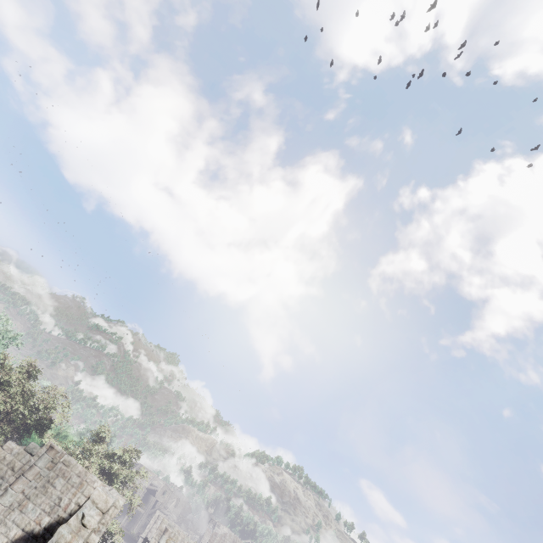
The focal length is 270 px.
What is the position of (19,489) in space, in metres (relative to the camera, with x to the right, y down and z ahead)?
(-13.91, 12.04, 14.96)

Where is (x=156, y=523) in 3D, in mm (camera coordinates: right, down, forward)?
(-20391, 44770, 48156)

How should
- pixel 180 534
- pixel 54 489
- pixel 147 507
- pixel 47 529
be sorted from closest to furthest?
1. pixel 47 529
2. pixel 54 489
3. pixel 180 534
4. pixel 147 507

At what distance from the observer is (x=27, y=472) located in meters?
15.5

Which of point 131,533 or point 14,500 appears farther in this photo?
point 131,533

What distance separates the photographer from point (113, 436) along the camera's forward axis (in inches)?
2202

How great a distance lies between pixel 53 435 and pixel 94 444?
472 centimetres

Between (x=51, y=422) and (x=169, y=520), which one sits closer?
(x=51, y=422)

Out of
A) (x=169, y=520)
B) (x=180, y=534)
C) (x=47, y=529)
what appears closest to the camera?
(x=47, y=529)

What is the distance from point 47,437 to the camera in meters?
22.5

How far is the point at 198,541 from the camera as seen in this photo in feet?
213

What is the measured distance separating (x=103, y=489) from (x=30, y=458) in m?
10.2

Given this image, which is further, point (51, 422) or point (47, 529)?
point (51, 422)

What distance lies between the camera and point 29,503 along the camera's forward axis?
15.1 m

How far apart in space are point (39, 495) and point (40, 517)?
101cm

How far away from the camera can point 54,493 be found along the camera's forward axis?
15.7 m

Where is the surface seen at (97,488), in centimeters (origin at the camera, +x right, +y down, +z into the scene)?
(-605, 756, 947)

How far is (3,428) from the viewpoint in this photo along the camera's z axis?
19594 millimetres

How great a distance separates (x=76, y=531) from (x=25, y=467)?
12.1 m

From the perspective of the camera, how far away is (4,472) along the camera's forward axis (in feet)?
50.7

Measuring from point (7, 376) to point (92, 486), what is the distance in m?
10.2

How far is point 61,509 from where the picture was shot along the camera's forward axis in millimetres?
15430

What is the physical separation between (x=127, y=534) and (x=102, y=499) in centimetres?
6433
